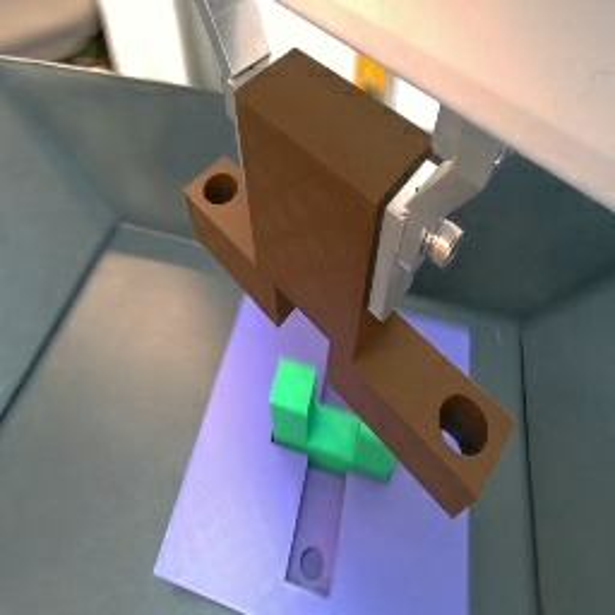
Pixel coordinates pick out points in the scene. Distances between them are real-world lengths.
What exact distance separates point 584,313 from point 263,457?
0.330 m

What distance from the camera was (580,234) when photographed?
1.159 ft

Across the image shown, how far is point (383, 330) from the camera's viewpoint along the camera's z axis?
0.562 ft

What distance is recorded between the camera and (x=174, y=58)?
1.569 feet

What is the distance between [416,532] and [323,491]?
0.080 metres

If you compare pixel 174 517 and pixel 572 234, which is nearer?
pixel 174 517

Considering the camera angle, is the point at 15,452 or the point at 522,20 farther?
the point at 15,452

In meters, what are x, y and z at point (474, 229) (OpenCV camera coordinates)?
(0.182, -0.061, 0.391)

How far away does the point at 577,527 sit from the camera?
1.009ft

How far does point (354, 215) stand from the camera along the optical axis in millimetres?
113

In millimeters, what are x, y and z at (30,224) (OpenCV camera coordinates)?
(-320, -74, 439)

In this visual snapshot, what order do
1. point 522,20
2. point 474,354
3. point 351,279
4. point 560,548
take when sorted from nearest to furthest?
point 522,20
point 351,279
point 560,548
point 474,354

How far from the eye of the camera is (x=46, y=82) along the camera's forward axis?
1.386 ft

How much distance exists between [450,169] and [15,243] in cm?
49.3

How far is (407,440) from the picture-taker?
0.160 m

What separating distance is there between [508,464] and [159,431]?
35.1 centimetres

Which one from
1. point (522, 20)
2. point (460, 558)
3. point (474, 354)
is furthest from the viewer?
point (474, 354)

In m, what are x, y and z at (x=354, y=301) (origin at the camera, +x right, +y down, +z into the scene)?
(0.019, -0.002, 0.136)

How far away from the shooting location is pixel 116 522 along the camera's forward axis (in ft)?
1.140

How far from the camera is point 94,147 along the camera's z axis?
1.510 feet

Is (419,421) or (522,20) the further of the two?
(419,421)

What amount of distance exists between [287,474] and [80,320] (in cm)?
30.2

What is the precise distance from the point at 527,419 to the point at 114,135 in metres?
0.515
